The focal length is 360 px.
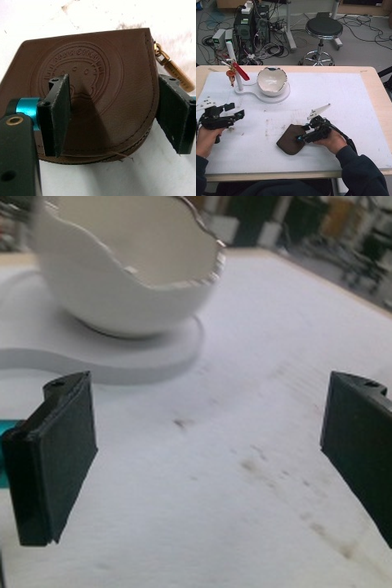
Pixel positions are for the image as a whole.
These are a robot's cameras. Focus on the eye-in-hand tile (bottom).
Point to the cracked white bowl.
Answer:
[126, 270]

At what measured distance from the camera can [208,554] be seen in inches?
6.63

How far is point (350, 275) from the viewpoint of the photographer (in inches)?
144.71

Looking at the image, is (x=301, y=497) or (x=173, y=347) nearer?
(x=301, y=497)

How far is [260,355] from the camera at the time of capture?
346mm

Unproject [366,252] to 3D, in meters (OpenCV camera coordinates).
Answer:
(1.743, -1.430, 3.698)

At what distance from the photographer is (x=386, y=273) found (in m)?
3.512

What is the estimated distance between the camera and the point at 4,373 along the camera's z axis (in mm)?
220

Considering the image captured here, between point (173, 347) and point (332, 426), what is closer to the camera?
point (332, 426)

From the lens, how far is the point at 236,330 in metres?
0.373

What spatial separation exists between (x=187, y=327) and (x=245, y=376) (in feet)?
0.222

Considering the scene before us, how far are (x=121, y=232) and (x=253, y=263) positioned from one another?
348 mm

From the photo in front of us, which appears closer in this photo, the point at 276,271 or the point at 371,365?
the point at 371,365

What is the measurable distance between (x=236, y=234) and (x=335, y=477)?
54.26 inches

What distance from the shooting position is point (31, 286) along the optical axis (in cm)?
29.5

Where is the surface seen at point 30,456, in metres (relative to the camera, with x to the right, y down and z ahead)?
(-0.032, 0.012, 0.066)

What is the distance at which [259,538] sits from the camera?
0.606 feet

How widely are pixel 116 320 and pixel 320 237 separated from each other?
4.398m
